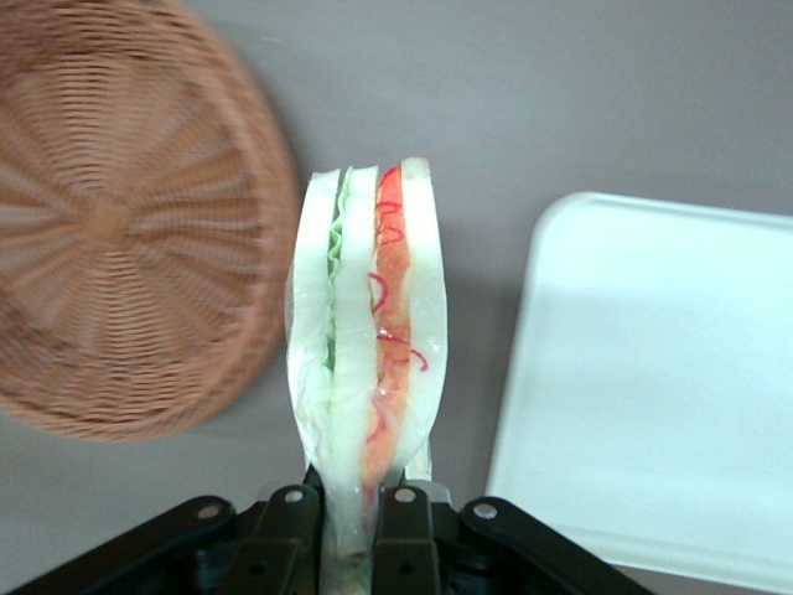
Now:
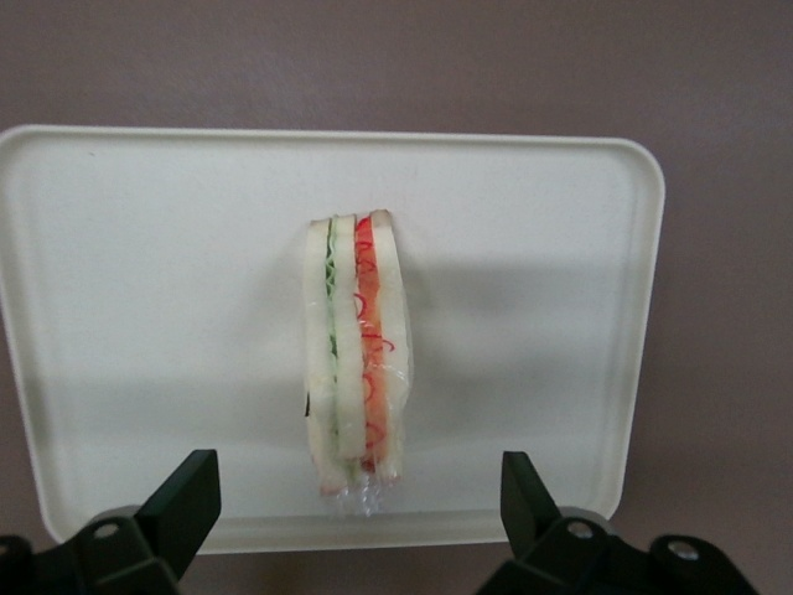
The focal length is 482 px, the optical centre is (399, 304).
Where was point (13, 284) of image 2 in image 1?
[525, 311]
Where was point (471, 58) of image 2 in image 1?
out of view
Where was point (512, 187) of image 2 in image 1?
out of view
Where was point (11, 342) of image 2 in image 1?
[512, 358]
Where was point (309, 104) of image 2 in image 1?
out of view
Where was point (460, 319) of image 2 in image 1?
out of view
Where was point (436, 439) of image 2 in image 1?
out of view
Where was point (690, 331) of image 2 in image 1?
out of view
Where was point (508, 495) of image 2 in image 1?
on the gripper
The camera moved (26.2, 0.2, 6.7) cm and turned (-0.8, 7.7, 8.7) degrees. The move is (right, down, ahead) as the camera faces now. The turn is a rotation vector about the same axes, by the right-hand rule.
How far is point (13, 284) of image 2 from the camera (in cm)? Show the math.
In image 1: (525, 311)
Lens distortion: small
With the camera's turn undone = (525, 311) rotated by (0.8, -7.7, -8.7) degrees = (457, 290)
Parallax in x = 457 − 13 = 444 px
Pixels from centre = 457 − 399 = 58 px
Depth = (focal length × move right − pixels from centre × move ahead) / parallax = (482 × 26.2 − 58 × 6.7) / 444 = (12628.4 − 388.6) / 444 = 12239.8 / 444 = 27.6 cm
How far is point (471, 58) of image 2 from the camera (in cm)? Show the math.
In image 1: out of view, so can't triangulate
Estimated depth ≈ 26.5 cm
